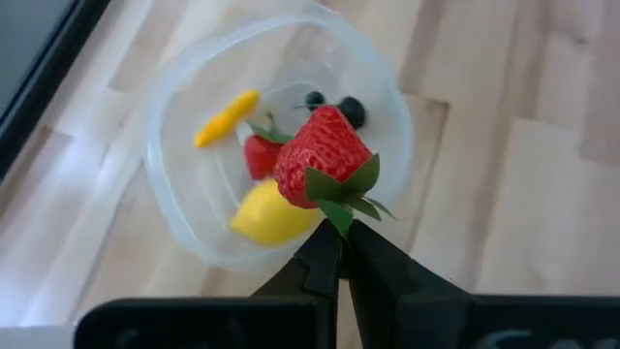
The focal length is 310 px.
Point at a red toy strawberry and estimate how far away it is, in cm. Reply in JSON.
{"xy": [320, 154], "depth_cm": 10.0}
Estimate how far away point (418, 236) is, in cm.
21.2
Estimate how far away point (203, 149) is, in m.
0.256
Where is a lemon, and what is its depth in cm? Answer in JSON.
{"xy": [271, 215], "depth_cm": 19.2}
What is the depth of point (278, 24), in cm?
28.7
